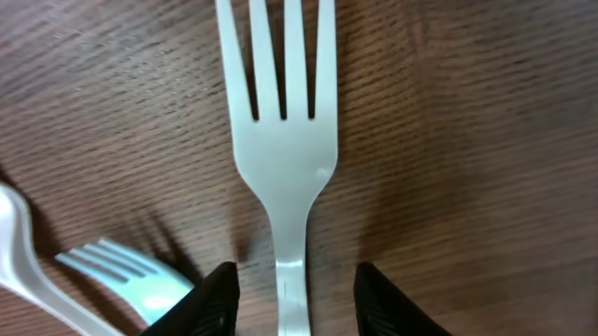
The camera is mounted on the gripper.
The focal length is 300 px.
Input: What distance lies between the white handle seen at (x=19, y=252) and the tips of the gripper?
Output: 9 centimetres.
